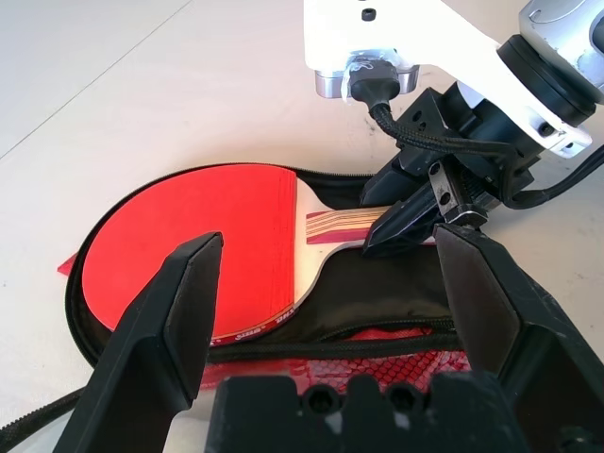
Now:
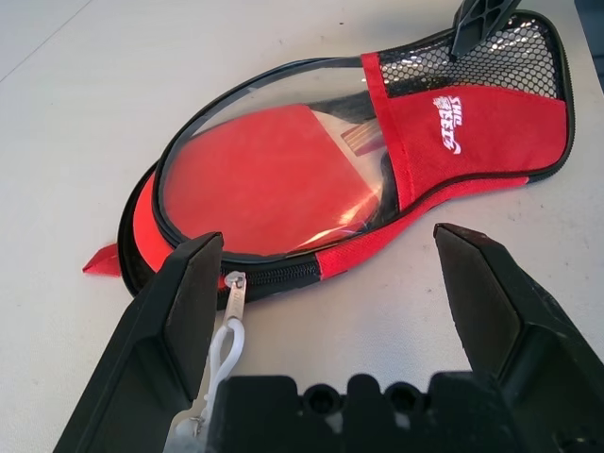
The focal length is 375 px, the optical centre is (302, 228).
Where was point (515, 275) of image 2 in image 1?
on the gripper
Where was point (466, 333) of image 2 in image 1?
on the gripper
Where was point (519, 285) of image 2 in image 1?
on the gripper
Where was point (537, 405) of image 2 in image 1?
on the gripper
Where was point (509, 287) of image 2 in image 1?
on the gripper
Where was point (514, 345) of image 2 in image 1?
on the gripper
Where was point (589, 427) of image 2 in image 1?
on the gripper
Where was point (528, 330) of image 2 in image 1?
on the gripper
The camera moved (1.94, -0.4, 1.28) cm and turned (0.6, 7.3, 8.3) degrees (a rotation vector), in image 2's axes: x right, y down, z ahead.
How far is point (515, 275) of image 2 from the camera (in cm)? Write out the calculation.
Same point in image 1: it moves with the camera, so can't triangulate
Depth ~ 8.7 cm
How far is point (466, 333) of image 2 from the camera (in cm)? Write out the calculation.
Same point in image 1: it moves with the camera, so can't triangulate
Depth ~ 9.9 cm
